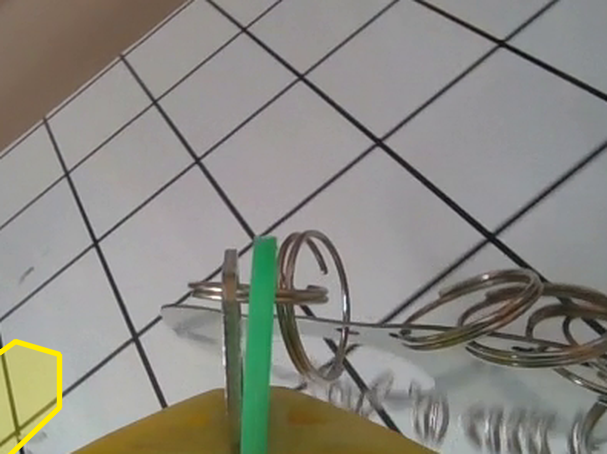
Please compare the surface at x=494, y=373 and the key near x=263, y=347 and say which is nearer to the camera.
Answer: the key near x=263, y=347
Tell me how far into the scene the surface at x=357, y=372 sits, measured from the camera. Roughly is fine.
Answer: 13 in
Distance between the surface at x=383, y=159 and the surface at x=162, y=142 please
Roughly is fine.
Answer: 8 in
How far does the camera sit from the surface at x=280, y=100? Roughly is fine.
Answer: 18 in
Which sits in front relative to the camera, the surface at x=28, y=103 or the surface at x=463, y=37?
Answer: the surface at x=463, y=37
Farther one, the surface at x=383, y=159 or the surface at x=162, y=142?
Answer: the surface at x=162, y=142
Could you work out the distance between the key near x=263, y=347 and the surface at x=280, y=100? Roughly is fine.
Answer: 16 in
